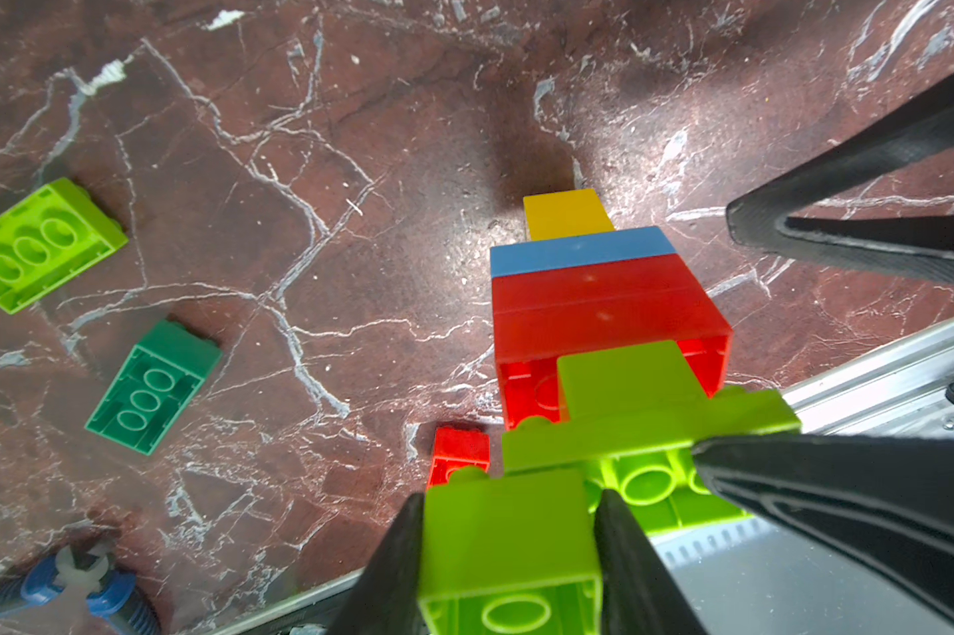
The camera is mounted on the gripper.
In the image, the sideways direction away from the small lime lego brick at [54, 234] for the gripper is right.
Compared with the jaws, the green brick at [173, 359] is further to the left in the image.
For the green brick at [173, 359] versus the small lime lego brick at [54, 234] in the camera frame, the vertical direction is down.
